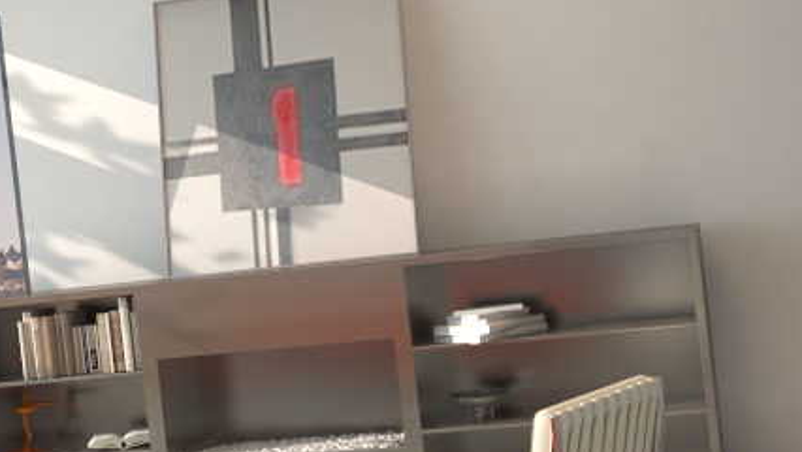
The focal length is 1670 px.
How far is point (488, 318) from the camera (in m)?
7.332
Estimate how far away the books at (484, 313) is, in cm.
734.2
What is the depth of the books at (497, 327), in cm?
734.2
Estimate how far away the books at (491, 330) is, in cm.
734.3
